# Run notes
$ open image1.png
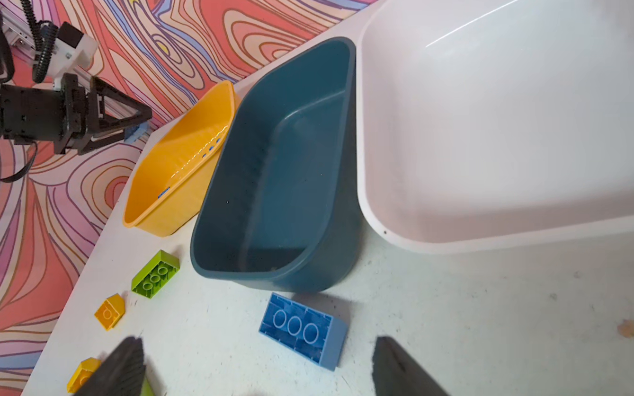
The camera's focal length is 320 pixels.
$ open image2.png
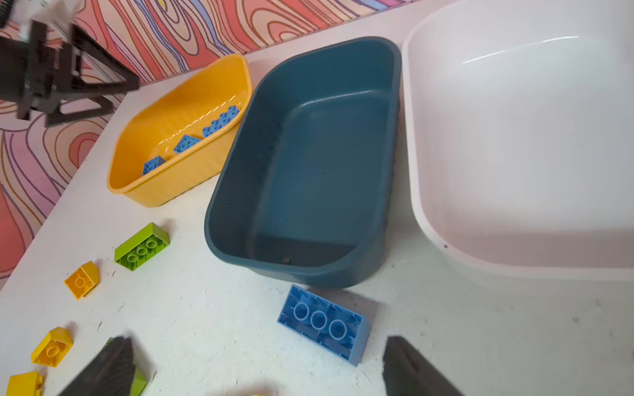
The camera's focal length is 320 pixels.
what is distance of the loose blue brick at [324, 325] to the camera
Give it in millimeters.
The loose blue brick at [324, 325] has a depth from the camera of 255mm.
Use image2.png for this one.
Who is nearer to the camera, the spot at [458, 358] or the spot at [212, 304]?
For the spot at [458, 358] versus the spot at [212, 304], closer to the camera is the spot at [458, 358].
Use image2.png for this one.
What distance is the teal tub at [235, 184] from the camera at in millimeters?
The teal tub at [235, 184] is at a depth of 326mm.
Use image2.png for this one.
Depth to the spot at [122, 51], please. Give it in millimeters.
The camera is separated from the spot at [122, 51] by 666mm.
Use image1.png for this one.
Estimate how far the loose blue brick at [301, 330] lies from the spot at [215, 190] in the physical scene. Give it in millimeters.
The straight-line distance between the spot at [215, 190] and the loose blue brick at [301, 330] is 164mm.
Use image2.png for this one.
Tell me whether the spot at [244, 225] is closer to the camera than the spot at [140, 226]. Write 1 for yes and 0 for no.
1
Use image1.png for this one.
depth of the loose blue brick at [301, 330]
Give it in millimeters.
Along the camera's viewing axis, the loose blue brick at [301, 330] is 248mm out.
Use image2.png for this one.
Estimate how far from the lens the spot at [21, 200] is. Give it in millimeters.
From where the picture was taken, the spot at [21, 200] is about 559mm away.
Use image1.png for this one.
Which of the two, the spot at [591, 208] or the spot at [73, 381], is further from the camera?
Of the spot at [591, 208] and the spot at [73, 381], the one sitting further away is the spot at [73, 381].
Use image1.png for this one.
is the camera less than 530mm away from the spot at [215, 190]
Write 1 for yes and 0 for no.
1
